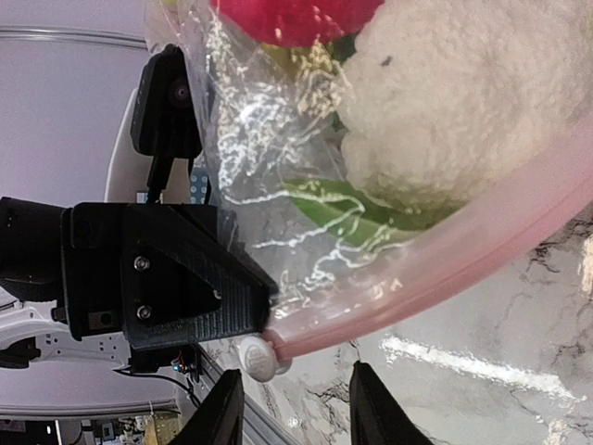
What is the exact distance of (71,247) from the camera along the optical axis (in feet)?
0.397

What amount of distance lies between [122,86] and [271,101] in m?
0.873

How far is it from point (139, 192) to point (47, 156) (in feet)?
2.401

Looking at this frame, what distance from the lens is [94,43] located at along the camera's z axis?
69.3cm

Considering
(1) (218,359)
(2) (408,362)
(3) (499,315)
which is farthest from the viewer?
(1) (218,359)

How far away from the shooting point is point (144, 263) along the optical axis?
124mm

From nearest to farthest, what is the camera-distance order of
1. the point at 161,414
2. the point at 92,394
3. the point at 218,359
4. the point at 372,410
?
the point at 372,410, the point at 218,359, the point at 92,394, the point at 161,414

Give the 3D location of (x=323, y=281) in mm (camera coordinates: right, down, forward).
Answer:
(9, 16, 82)

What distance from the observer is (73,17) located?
1.930 feet

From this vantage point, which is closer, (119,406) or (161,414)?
(119,406)

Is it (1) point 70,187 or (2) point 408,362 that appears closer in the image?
(2) point 408,362

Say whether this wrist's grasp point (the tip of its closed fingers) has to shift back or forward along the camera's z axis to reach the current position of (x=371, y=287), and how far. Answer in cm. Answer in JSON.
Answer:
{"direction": "back", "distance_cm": 2.1}

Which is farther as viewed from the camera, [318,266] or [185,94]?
[185,94]

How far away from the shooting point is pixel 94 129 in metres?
0.705

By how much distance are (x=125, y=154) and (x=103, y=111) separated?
0.746 metres

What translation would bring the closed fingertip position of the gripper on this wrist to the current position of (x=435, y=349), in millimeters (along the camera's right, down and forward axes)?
(75, 18, 55)

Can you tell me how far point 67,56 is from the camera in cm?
65.4

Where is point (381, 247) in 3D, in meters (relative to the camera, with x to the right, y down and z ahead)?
(0.022, 0.007, 0.073)

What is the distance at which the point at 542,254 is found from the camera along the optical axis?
0.345 ft

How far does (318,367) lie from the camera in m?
0.236

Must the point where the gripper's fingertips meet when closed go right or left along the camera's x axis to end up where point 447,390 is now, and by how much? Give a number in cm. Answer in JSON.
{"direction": "right", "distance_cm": 8.1}

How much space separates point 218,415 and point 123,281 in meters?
0.086

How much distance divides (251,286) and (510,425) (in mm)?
140

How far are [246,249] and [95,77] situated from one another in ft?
2.921

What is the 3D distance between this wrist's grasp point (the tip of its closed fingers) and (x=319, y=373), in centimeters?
15.8

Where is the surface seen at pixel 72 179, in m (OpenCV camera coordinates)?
(-0.546, -0.102, 0.673)

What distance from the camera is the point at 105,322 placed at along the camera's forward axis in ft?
0.436
